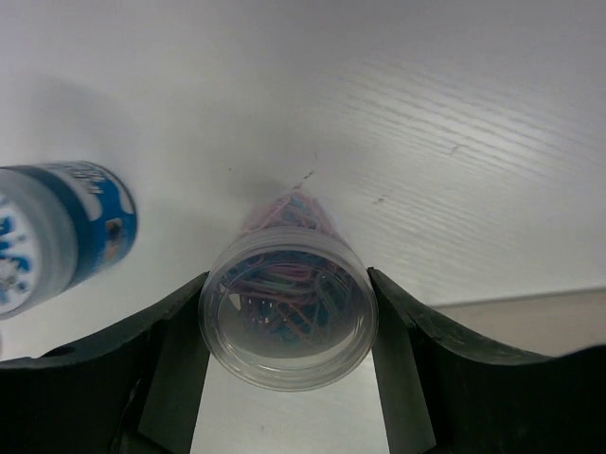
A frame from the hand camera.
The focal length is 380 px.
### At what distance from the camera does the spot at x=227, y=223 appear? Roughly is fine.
In this image, the depth of the spot at x=227, y=223 is roughly 21 cm.

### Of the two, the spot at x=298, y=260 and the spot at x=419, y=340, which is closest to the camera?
Looking at the spot at x=298, y=260 and the spot at x=419, y=340, what sits nearer the lens is the spot at x=419, y=340.

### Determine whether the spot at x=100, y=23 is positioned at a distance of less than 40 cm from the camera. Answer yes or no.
Yes.

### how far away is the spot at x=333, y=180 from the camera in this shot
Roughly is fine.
The camera sees the spot at x=333, y=180 at a depth of 19 cm.

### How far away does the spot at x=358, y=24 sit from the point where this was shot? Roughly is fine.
Looking through the camera, the spot at x=358, y=24 is about 17 cm away.

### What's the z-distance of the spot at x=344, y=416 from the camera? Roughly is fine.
The spot at x=344, y=416 sits 23 cm from the camera.

